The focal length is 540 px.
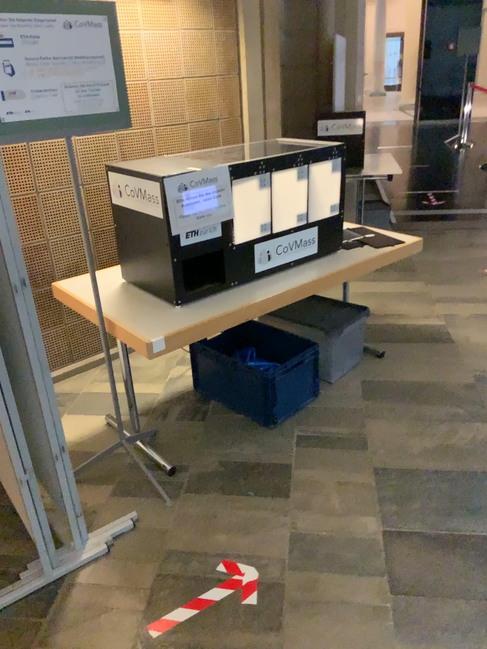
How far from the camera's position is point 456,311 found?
12.1 ft

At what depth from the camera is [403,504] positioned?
208 cm

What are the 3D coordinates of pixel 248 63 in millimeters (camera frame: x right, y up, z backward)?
(40, 1639, -3467)

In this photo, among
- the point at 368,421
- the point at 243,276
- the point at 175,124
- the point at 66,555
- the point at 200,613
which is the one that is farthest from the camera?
the point at 175,124

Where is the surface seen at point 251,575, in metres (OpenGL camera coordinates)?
(0.03, -0.88, -1.83)

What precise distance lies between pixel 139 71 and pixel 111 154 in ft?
1.55

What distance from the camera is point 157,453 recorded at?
8.05 ft

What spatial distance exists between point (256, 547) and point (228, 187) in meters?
1.37

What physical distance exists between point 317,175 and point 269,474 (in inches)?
53.1

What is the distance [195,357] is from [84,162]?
1215 mm

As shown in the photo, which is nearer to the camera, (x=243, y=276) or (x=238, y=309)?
(x=238, y=309)

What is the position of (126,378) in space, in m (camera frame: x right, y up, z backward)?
(-0.53, -0.28, -2.48)

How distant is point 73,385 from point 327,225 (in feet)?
5.60

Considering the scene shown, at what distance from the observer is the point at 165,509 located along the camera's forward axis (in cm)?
214

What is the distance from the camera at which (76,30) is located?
5.63ft

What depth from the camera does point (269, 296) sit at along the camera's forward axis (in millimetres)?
2250

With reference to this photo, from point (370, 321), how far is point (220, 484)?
181 cm

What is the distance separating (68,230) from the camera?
9.66ft

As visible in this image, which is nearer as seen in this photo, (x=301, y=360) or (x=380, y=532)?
(x=380, y=532)

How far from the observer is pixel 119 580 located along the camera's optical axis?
1.84 m

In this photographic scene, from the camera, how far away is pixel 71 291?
95.2 inches

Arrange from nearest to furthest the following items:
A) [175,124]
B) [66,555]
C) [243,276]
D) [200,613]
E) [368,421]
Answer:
[200,613], [66,555], [243,276], [368,421], [175,124]

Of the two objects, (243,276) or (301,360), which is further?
(301,360)
